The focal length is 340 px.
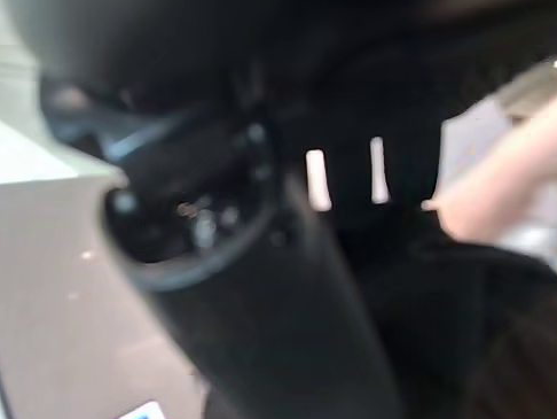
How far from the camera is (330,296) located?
0.203 feet

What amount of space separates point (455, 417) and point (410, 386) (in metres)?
0.011

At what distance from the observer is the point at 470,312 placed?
8.7 centimetres

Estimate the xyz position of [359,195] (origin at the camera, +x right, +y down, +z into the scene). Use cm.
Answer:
(2.2, -0.4, 9.9)

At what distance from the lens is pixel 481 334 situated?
0.286 feet

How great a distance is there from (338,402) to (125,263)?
50mm

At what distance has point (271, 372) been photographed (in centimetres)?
6.3

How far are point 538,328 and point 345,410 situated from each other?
0.056m

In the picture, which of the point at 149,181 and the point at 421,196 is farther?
the point at 421,196

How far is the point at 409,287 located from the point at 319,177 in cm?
3.6

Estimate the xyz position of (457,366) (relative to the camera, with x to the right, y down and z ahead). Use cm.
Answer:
(4.3, 3.8, 8.5)

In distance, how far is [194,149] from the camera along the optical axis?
0.054 meters

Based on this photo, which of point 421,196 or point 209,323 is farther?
point 421,196

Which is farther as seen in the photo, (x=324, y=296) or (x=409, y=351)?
(x=409, y=351)

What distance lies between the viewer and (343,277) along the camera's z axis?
2.53 inches

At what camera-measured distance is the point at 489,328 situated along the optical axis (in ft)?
0.288

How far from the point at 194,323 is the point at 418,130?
0.056 metres

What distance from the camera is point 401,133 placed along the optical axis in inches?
2.77

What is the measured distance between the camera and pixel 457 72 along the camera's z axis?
6.2cm

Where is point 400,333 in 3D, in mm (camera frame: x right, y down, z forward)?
(30, 30, 86)
